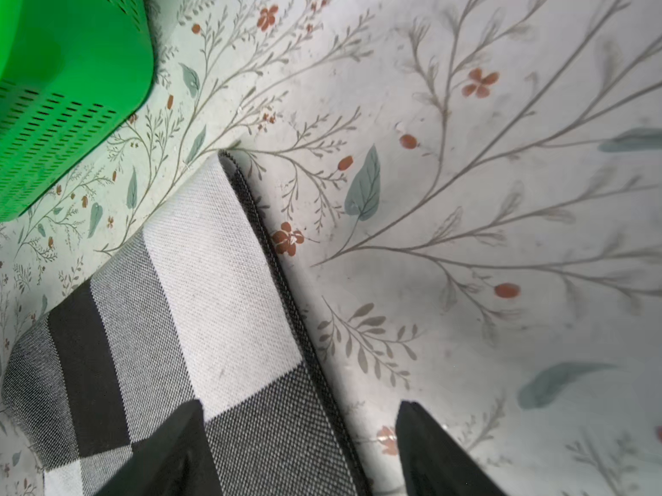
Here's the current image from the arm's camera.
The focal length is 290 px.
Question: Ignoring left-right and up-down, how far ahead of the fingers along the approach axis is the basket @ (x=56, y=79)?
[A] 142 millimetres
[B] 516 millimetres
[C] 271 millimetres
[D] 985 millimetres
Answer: [A]

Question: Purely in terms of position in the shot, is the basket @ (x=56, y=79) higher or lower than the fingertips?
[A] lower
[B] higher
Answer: [B]

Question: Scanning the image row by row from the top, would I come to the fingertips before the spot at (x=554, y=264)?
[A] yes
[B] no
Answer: [B]

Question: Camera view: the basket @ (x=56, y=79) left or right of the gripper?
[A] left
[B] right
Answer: [A]

